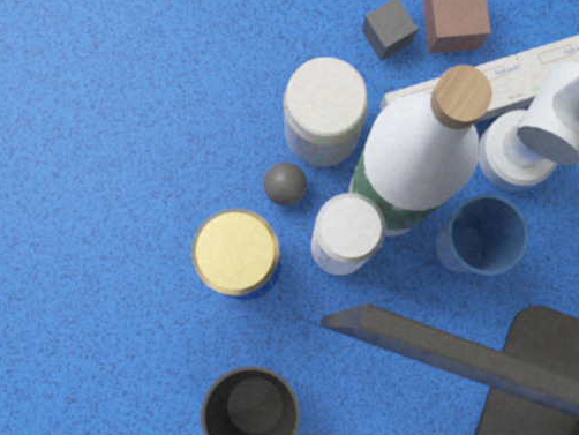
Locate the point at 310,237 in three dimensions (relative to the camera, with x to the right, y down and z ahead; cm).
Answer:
(2.0, 1.8, 67.0)

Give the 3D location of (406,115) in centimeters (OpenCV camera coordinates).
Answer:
(7.4, -6.4, 45.4)

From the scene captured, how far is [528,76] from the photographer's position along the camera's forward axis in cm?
65.5

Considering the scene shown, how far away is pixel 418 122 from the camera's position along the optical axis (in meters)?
0.429

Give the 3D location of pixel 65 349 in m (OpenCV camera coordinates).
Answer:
(-0.201, 0.119, 0.656)

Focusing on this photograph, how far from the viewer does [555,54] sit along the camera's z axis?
2.157 ft

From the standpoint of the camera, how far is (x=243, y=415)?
0.642 m

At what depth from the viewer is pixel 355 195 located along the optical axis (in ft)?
1.777

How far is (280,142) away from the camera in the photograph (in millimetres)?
683

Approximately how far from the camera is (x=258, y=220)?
0.549 metres

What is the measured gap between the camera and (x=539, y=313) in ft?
2.126

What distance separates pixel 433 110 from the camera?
1.282ft
